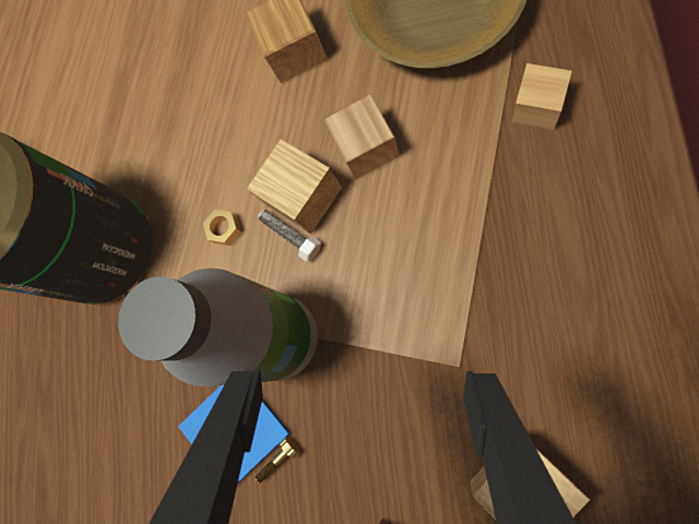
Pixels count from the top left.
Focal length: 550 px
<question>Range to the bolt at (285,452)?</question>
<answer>0.300 metres.</answer>
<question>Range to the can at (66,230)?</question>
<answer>0.271 metres.</answer>
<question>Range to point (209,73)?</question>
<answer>0.366 metres.</answer>
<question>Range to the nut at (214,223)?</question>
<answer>0.339 metres.</answer>
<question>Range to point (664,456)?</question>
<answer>0.275 metres.</answer>
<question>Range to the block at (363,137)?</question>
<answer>0.304 metres.</answer>
